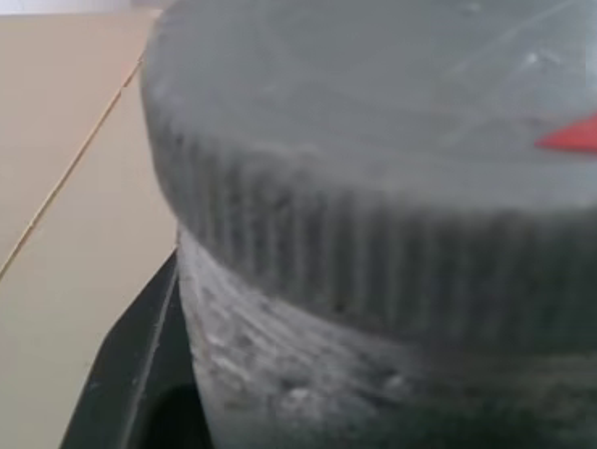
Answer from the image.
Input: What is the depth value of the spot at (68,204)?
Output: 16.1 inches
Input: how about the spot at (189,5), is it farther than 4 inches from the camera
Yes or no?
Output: no
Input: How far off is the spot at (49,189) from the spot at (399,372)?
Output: 16.1 inches
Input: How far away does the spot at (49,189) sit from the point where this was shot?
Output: 16.7 inches
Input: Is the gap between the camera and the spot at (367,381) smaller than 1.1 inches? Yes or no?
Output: no
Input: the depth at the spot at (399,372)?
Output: 2.2 inches
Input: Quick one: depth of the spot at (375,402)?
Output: 2.3 inches
